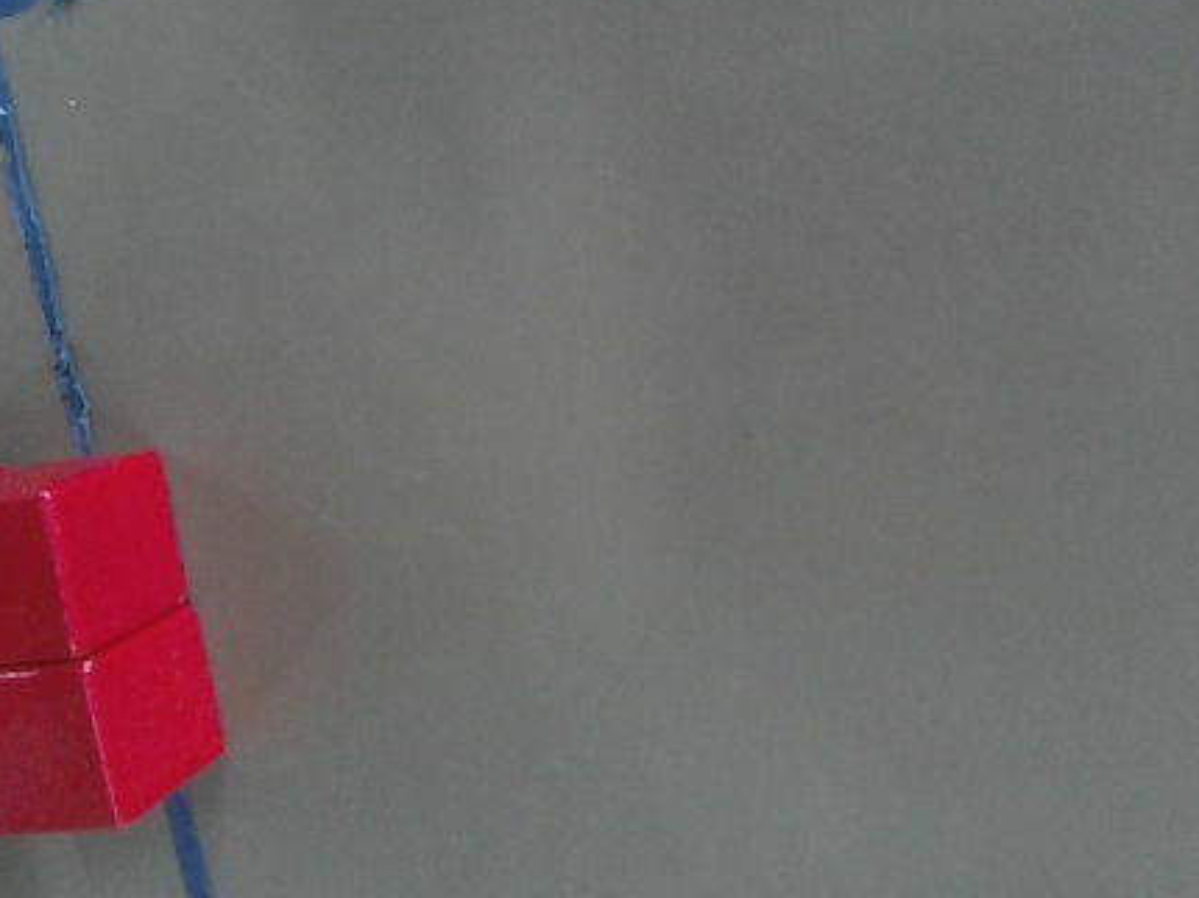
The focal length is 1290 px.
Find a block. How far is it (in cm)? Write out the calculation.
Pixel: (85, 743)
Edges: (70, 661), (119, 824)
Span in the image = √((119 − 70)² + (824 − 661)²) = 170 px
Physical span ≈ 4.8 cm
Depth = focal length × physical span ÷ span in the image = 1290 × 4.8 ÷ 170 = 36.4 cm
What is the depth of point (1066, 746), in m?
0.346
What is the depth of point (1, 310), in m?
0.405
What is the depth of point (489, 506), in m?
0.376
